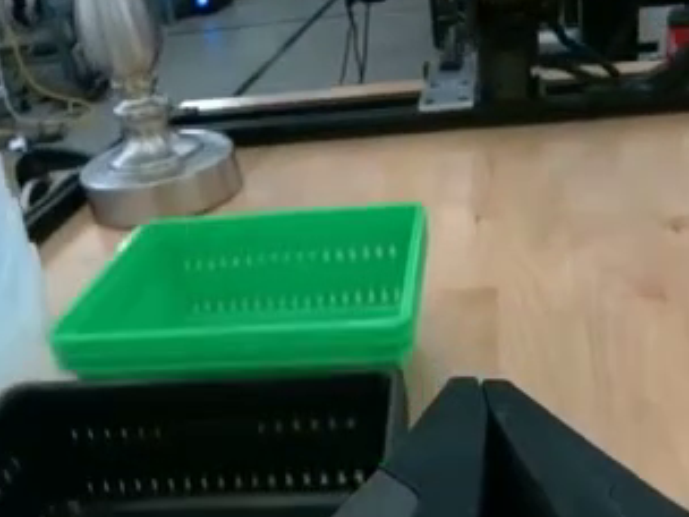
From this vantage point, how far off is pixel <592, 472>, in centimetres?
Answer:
The depth is 7.2 centimetres.
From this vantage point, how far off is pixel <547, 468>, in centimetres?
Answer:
The depth is 7.4 centimetres.
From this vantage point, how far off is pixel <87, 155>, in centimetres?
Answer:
The depth is 66.2 centimetres.
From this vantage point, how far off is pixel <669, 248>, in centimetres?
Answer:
The depth is 42.5 centimetres.
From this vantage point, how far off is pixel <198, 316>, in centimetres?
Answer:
The depth is 40.9 centimetres.
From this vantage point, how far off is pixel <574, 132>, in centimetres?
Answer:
The depth is 61.8 centimetres.
